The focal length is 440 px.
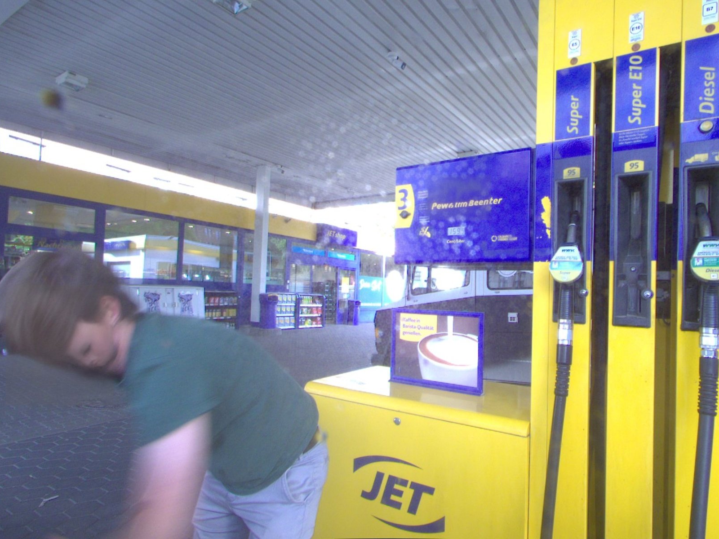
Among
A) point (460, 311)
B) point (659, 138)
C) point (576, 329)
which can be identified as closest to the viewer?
point (659, 138)

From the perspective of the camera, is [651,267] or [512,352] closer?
[651,267]

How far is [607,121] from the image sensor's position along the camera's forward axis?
108cm

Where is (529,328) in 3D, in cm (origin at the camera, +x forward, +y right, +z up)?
(507, 207, -67)

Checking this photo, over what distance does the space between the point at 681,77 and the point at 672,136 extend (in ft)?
0.76

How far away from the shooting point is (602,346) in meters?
4.57

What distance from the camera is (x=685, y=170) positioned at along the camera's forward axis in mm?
1024

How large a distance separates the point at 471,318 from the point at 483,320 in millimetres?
154

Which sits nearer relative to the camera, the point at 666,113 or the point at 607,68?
the point at 607,68

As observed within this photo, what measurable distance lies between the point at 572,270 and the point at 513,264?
0.18 meters

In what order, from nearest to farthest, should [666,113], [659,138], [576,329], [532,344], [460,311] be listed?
[659,138] → [666,113] → [576,329] → [532,344] → [460,311]

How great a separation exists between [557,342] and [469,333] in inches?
42.3

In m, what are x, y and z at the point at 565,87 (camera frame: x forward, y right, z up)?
(1.14, 0.56, 0.46)

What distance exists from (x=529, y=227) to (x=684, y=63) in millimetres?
567

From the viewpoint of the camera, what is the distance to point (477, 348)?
5445 mm

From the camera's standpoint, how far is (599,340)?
458 centimetres

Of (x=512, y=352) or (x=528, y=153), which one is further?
(x=512, y=352)

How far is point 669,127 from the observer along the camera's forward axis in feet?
3.80

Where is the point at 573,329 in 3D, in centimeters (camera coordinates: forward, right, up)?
(475, 244, -65)

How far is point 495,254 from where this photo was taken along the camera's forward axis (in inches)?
47.8

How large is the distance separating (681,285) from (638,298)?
0.40 feet

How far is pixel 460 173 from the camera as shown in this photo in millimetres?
1575

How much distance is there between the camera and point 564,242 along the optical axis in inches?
49.9
